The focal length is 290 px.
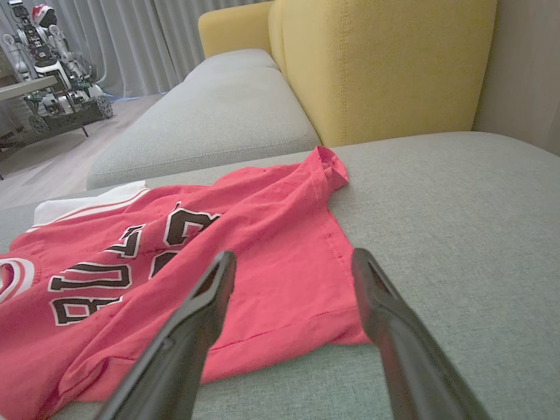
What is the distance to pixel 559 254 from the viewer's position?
22.0cm

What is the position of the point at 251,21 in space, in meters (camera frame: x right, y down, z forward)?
(-0.216, -1.415, 2.178)

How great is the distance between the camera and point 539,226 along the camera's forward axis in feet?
0.81

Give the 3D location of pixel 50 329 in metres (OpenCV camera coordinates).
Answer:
(-0.161, 0.084, 0.203)

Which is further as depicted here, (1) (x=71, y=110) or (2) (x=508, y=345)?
(1) (x=71, y=110)

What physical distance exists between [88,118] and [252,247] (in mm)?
2903

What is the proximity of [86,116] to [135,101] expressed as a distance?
66.0 centimetres

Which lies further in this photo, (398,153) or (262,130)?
(262,130)

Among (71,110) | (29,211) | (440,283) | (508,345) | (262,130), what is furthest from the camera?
(71,110)

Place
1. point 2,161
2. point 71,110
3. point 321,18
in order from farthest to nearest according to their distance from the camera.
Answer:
point 71,110, point 2,161, point 321,18

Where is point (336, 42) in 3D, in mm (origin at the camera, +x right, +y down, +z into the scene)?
(95, -282, 486)

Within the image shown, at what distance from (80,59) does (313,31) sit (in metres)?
3.32

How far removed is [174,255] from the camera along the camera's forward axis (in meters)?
0.24

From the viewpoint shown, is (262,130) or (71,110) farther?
(71,110)

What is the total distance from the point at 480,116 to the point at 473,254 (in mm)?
428

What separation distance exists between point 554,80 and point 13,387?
652 mm

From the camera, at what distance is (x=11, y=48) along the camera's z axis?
2.11m

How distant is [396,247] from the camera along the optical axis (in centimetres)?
24.5

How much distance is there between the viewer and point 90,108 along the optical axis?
250.2cm

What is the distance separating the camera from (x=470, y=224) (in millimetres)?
257

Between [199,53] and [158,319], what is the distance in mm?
3468

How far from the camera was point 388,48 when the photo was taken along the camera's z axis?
468mm

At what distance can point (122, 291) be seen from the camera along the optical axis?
0.725 ft
